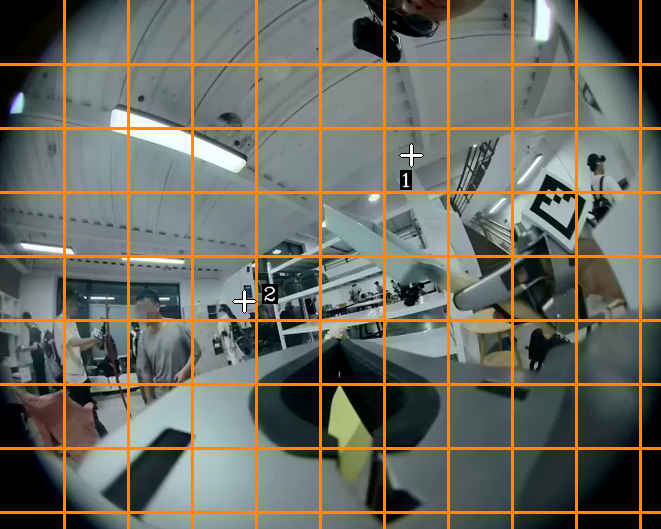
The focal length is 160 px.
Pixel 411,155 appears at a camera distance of 1.67 m.
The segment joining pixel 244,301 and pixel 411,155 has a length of 5.59 m.
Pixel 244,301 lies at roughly 4.62 m from the camera.
